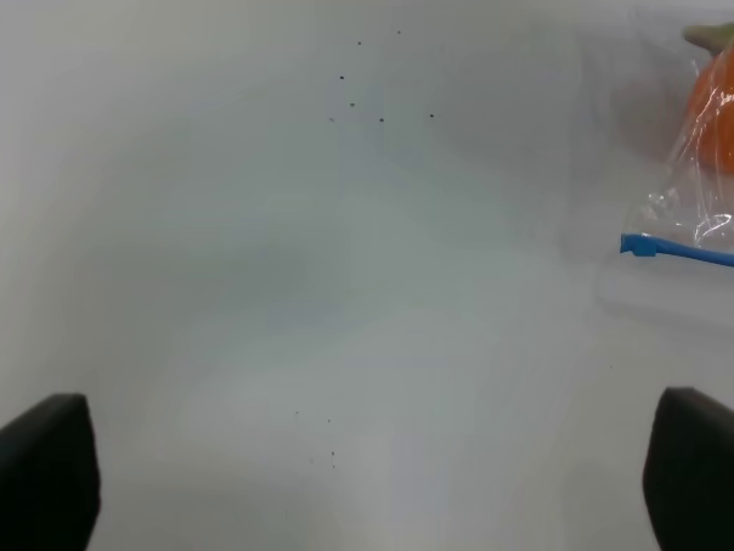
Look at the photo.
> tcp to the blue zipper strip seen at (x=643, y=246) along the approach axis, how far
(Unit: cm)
approximately 29.6 cm
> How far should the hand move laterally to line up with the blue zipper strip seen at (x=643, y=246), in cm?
right: 16.7 cm
